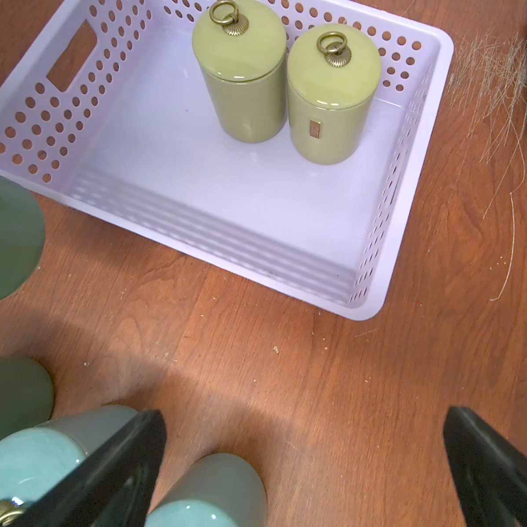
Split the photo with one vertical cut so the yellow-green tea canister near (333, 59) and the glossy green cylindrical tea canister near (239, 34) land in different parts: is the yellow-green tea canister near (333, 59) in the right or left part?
Right
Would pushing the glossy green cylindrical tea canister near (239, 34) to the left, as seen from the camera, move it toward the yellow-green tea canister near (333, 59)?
No
